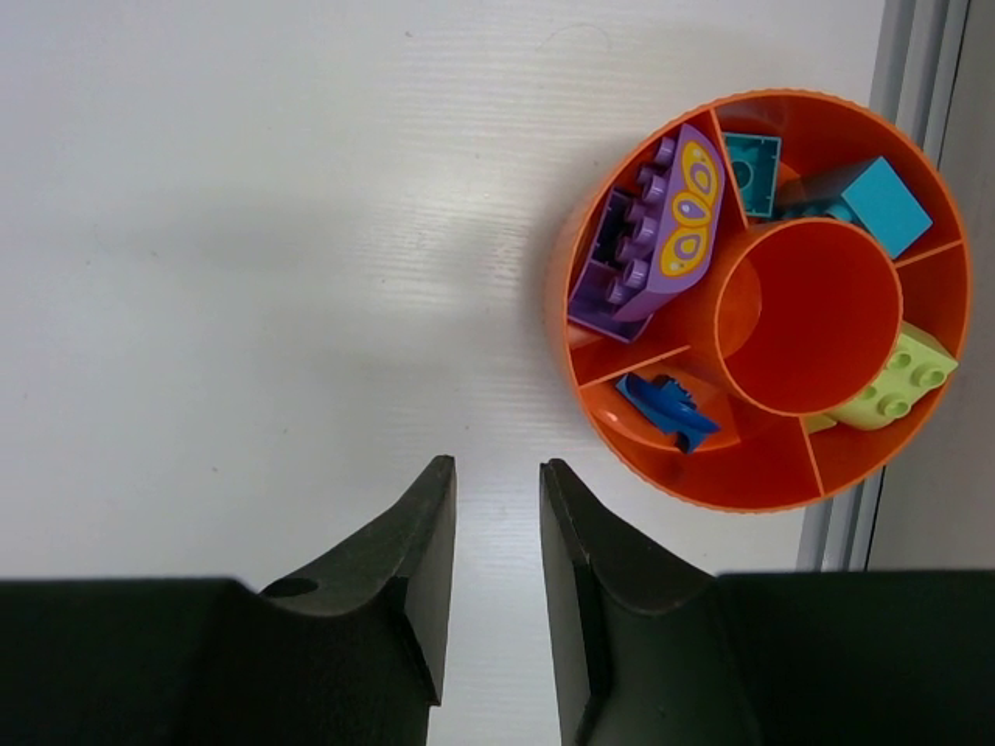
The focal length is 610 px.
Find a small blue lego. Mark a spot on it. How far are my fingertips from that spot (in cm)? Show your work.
Where the fingertips would meet: at (497, 469), depth: about 14.9 cm
Small blue lego: at (661, 400), depth: about 26.5 cm
Forward = object depth - fingertip depth = 26.5 - 14.9 = 11.6 cm
Right of the fingertips: about 6.9 cm
Down from the fingertips: about -1.3 cm
Distance = sqrt(forward^2 + right^2 + down^2) = sqrt(11.6^2 + 6.9^2 + (-1.3)^2) = 13.6 cm
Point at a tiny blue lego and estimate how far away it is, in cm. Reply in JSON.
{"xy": [754, 154], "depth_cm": 25.3}
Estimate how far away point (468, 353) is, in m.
0.30
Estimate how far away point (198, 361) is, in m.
0.30
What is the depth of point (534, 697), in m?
0.34
